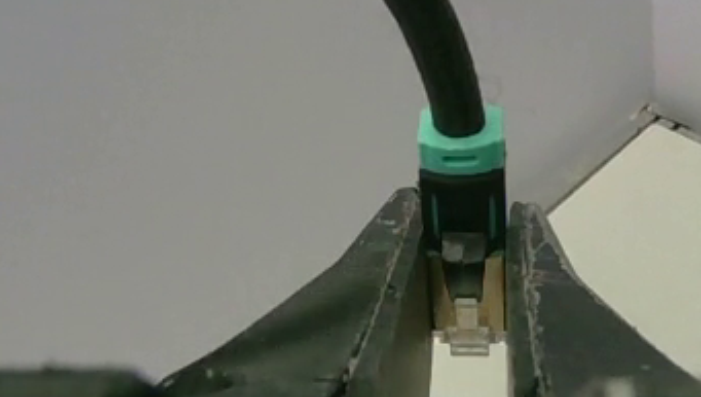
Question: please estimate depth for the point at x=377, y=42
Give it in millimetres.
Answer: 763 millimetres

Question: Is the point at x=214, y=321 farther from the camera than the point at x=609, y=340, or is it the other way around?
Answer: the point at x=214, y=321

Question: Which is nearer in depth, the point at x=529, y=305 or the point at x=188, y=155?
Answer: the point at x=529, y=305

Question: Along the viewing direction, how far away is the point at x=687, y=208? Give it in millimetres.
Answer: 965 millimetres

